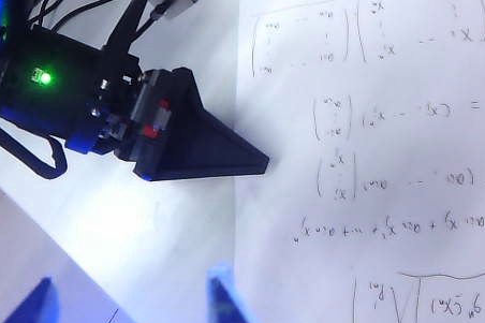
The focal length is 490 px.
Estimate the left/right move needed to align the gripper with the paper @ (377, 59). A rough figure will do.
134 millimetres to the right
Still short of the paper @ (377, 59) after the jaws advance 400 millimetres straight ahead? True or false?
false
